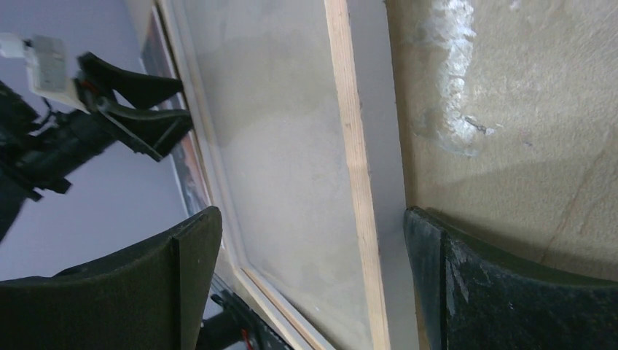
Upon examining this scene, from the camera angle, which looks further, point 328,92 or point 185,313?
point 328,92

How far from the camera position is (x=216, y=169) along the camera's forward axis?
42.8 cm

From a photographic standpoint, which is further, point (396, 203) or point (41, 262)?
point (41, 262)

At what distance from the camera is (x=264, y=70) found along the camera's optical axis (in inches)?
10.03

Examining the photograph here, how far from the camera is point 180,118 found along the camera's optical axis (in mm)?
393

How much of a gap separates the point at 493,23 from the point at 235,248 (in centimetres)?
41.2

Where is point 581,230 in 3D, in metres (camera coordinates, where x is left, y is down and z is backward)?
(-0.086, 0.016, -0.101)

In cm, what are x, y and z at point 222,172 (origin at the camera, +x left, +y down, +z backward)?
(12.2, -1.1, -41.7)

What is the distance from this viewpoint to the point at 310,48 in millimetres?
195

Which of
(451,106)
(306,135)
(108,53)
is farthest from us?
(108,53)

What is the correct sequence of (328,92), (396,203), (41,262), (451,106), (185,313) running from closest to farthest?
1. (185,313)
2. (451,106)
3. (396,203)
4. (328,92)
5. (41,262)

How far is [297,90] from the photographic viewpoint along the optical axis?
0.221 meters

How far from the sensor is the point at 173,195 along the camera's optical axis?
2.616 feet

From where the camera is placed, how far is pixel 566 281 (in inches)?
2.46

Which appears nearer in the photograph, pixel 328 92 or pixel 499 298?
pixel 499 298

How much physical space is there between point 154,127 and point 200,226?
0.307 metres

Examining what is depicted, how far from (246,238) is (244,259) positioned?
0.044 metres

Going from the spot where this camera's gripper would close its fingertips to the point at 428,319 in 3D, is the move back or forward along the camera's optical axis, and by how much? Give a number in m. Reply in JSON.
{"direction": "back", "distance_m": 0.034}

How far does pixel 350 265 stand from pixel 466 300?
0.460 ft

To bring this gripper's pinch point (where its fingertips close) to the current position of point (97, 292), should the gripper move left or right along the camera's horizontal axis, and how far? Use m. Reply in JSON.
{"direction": "left", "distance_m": 0.043}

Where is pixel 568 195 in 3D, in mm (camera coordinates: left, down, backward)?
(-82, 5, -101)

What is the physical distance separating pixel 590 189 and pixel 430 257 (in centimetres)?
5.3

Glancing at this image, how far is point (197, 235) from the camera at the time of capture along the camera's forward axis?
0.383 feet

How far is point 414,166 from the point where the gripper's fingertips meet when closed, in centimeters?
5.5

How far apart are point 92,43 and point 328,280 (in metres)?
0.801

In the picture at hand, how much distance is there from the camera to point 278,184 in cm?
28.8

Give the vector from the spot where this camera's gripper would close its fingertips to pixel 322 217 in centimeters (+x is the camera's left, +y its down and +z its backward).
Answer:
(-0.7, 1.3, -8.9)
